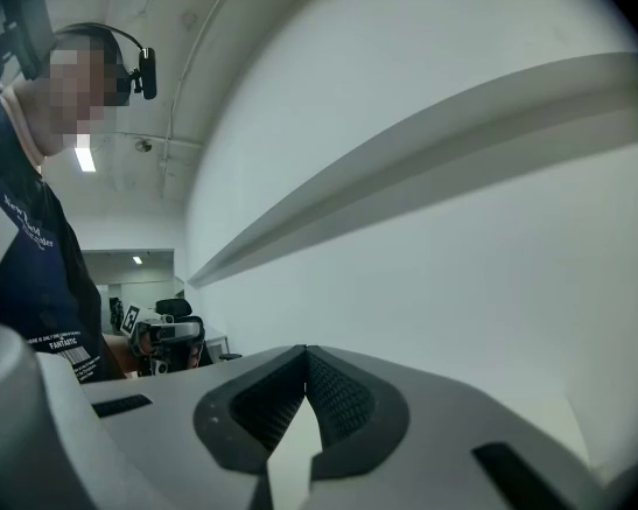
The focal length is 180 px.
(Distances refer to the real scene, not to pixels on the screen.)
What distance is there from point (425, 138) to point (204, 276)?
2444 mm

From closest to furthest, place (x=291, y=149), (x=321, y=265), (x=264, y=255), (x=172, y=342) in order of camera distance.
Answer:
1. (x=172, y=342)
2. (x=291, y=149)
3. (x=321, y=265)
4. (x=264, y=255)

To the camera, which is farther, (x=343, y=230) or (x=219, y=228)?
(x=219, y=228)

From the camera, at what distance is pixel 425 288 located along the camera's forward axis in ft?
1.470

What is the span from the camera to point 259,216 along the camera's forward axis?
71.0 centimetres

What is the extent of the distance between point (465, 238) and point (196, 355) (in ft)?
2.175

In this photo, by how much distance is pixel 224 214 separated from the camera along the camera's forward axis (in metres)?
1.042

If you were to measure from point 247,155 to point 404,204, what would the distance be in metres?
0.802

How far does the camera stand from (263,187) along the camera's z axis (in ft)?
2.297

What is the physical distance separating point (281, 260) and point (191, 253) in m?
1.852

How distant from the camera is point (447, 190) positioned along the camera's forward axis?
1.350 feet

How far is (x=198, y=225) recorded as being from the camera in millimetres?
1646

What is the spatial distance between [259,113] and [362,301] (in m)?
1.040

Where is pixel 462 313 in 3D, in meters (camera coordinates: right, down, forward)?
(0.373, 0.145, 0.377)

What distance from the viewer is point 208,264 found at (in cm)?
143.8

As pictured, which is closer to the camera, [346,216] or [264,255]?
[346,216]

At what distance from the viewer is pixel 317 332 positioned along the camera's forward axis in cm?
71.7

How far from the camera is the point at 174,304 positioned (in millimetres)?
1216

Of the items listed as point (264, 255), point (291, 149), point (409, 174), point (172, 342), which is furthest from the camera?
point (264, 255)

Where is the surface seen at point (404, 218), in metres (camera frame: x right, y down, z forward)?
(0.252, -0.107, 0.495)

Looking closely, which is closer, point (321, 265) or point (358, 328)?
point (358, 328)

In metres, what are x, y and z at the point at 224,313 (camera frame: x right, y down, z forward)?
(-0.944, 0.586, 1.563)

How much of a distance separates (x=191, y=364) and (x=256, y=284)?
847 millimetres
